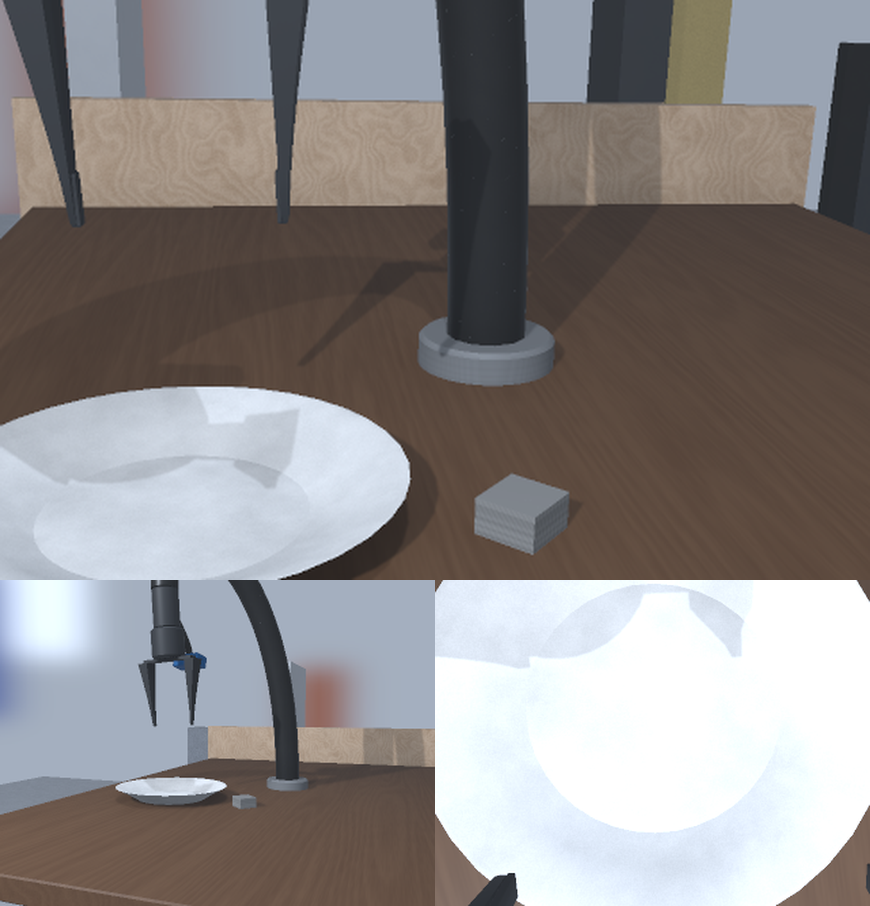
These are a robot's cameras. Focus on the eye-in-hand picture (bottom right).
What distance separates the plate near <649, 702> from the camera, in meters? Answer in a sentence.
The plate near <649, 702> lies at roughly 0.256m from the camera.
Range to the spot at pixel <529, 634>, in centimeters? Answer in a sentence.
The camera is separated from the spot at pixel <529, 634> by 24.5cm.
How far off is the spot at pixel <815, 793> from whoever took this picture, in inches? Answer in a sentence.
Looking through the camera, the spot at pixel <815, 793> is about 10.1in away.
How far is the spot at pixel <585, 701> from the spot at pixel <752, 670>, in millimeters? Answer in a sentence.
The 3D distance between the spot at pixel <585, 701> and the spot at pixel <752, 670> comes to 81mm.
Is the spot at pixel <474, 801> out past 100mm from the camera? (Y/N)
Y
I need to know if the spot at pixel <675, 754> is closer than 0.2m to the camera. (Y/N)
N
